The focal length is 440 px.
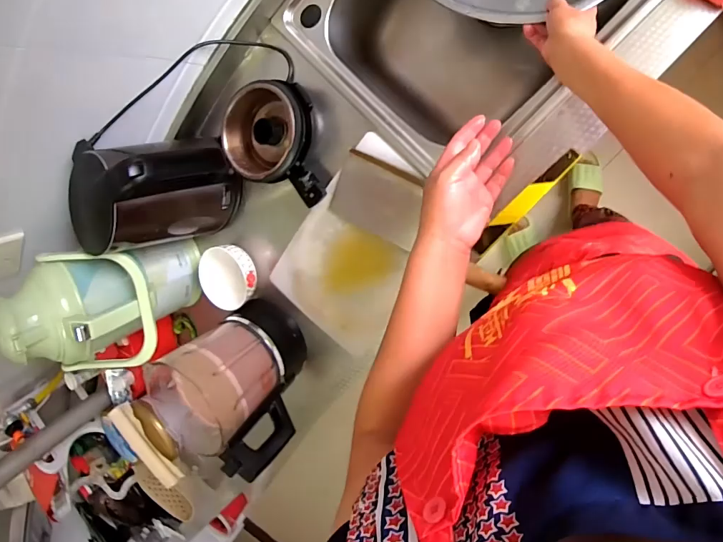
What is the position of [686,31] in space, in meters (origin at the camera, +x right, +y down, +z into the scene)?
(0.403, -0.313, 0.391)

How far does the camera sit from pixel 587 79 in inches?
14.25

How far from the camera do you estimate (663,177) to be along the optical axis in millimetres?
293

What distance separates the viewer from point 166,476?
0.76 meters

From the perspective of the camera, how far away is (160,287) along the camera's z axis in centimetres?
68.8

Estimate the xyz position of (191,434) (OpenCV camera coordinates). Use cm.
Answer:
(-36.9, 33.3, 82.1)

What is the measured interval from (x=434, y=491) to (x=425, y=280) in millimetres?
235

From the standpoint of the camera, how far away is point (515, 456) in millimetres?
214

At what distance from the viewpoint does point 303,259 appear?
685 millimetres

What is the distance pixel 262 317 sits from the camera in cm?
73.5

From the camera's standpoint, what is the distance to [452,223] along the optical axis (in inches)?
16.95

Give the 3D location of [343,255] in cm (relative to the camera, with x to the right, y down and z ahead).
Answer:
(-2.6, -2.2, 64.7)

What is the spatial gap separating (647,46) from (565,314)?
0.44 m

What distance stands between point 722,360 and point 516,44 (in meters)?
0.66

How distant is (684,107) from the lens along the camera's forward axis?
0.26 metres

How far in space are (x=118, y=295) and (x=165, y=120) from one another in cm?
28.5
